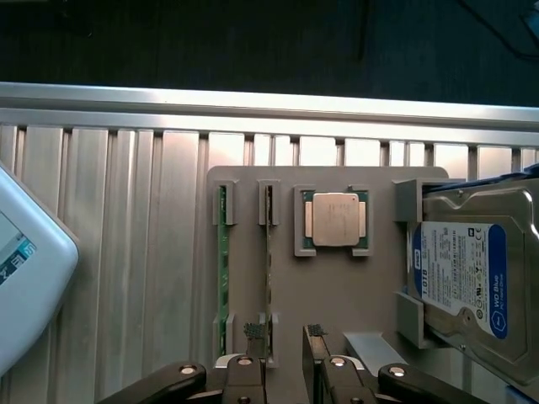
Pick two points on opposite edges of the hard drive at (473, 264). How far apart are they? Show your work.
True size: about 10.2 cm
Edge pixels: (473, 184), (473, 359)
Apparent size = 359 - 184 = 175 px
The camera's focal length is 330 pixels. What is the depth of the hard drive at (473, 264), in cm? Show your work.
Depth = focal length * true size / apparent size = 330 * 10.2 / 175 = 19.2 cm
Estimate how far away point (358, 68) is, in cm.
115.5
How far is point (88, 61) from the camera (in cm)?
112.5
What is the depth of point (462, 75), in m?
1.172
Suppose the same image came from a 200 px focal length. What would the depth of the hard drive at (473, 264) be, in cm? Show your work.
Depth = focal length * true size / apparent size = 200 * 10.2 / 175 = 11.7 cm
